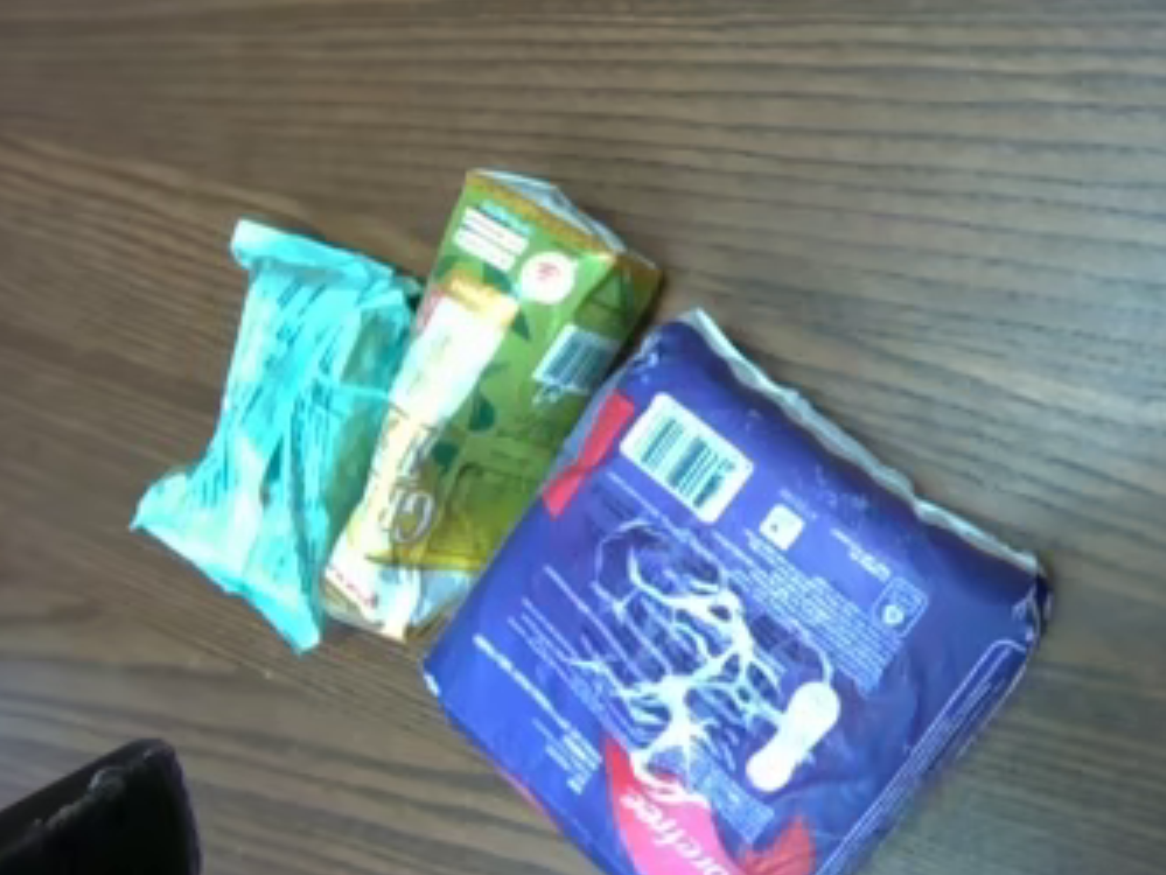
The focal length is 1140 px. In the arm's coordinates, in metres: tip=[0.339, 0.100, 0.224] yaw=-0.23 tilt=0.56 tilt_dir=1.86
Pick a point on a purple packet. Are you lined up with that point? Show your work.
Purple packet: at (740, 638)
Going straight down, the gripper lands at: (969, 579)
Gap right in the picture ≈ -0.055 m
Gap up in the picture ≈ -0.016 m
Picture right, in the arm's axes = (cos(yaw), sin(yaw)) = (cos(-0.23), sin(-0.23)) = (0.974, -0.228)
Picture up, in the arm's axes = (-sin(yaw), cos(yaw)) = (0.228, 0.974)
Move = gap right × picture right + gap up × picture up = -0.055 × (0.974, -0.228) + (-0.016) × (0.228, 0.974) = (-0.057, -0.003) m
New position = tip + move = (0.339, 0.100) + (-0.057, -0.003) = (0.282, 0.097) m
Length of the move = √((-0.057)² + (-0.003)²) = 0.057 m
Lined up (within 0.02 m)? 0.057 ≥ 0.02, so no
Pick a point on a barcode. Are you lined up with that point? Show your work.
Barcode: at (670, 446)
Going straight down, the gripper lands at: (969, 579)
Gap right in the picture ≈ -0.075 m
Gap up in the picture ≈ 0.032 m
Picture right, in the arm's axes = (cos(yaw), sin(yaw)) = (cos(-0.23), sin(-0.23)) = (0.974, -0.228)
Picture up, in the arm's axes = (-sin(yaw), cos(yaw)) = (0.228, 0.974)
Move = gap right × picture right + gap up × picture up = -0.075 × (0.974, -0.228) + 0.032 × (0.228, 0.974) = (-0.066, 0.048) m
New position = tip + move = (0.339, 0.100) + (-0.066, 0.048) = (0.273, 0.148) m
Length of the move = √((-0.066)² + 0.048²) = 0.082 m
Lined up (within 0.02 m)? 0.082 ≥ 0.02, so no
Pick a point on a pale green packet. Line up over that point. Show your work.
Pale green packet: at (243, 512)
Going straight down, the gripper lands at: (969, 579)
Gap right in the picture ≈ -0.227 m
Gap up in the picture ≈ 0.009 m
Picture right, in the arm's axes = (cos(yaw), sin(yaw)) = (cos(-0.23), sin(-0.23)) = (0.974, -0.228)
Picture up, in the arm's axes = (-sin(yaw), cos(yaw)) = (0.228, 0.974)
Move = gap right × picture right + gap up × picture up = -0.227 × (0.974, -0.228) + 0.009 × (0.228, 0.974) = (-0.219, 0.061) m
New position = tip + move = (0.339, 0.100) + (-0.219, 0.061) = (0.120, 0.161) m
Length of the move = √((-0.219)² + 0.061²) = 0.227 m
Already lined up (within 0.02 m)? 0.227 ≥ 0.02, so no
